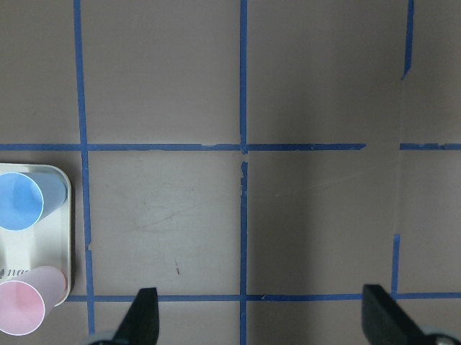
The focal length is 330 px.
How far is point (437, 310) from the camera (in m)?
0.540
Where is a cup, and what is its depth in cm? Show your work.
Pixel: (29, 296)
Endpoints: (33, 269), (33, 330)
Size in the image = 330 - 269 = 61 px
Physical size: about 8.6 cm
Distance from the camera = focal length * physical size / size in the image = 330 * 8.6 / 61 = 46.5 cm
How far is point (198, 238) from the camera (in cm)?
52.1
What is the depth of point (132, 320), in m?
0.118
